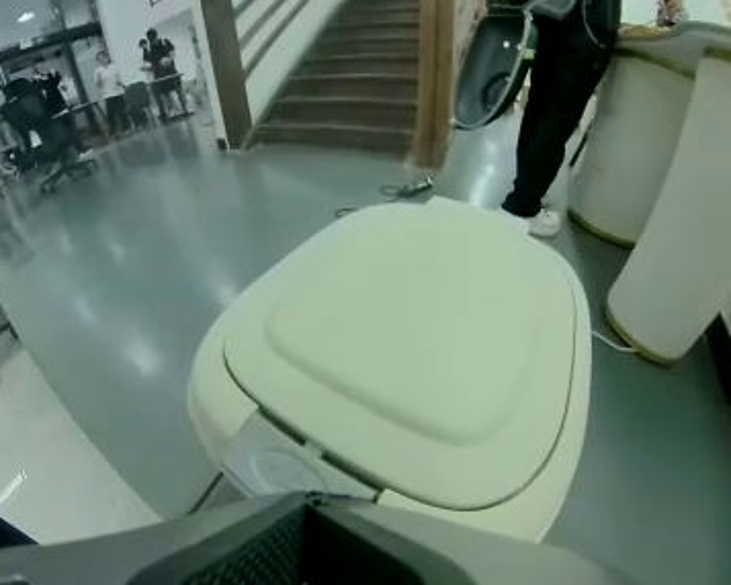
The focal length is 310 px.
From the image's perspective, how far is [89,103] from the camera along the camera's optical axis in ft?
11.53

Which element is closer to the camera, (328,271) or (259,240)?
(328,271)

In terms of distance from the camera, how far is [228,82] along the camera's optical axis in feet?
6.28

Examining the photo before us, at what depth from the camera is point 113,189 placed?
1836 mm

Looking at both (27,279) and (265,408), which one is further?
(27,279)

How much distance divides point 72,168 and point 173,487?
368.1 centimetres

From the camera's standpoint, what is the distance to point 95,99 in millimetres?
3546

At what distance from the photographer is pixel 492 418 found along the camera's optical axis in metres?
0.13

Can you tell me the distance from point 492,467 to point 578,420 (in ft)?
0.20

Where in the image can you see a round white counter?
(705,172)

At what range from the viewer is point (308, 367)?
0.15 meters

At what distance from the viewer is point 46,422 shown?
727mm

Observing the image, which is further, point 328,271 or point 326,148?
point 326,148

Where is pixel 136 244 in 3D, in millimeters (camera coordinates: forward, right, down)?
(1143, -1004, -250)

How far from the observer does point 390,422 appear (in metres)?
0.13

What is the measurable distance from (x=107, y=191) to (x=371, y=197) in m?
2.03

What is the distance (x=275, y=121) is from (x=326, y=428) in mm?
2650

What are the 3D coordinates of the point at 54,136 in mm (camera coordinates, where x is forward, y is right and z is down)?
(1862, -2752, -1624)

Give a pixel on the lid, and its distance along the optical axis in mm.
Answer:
(418,344), 165 mm
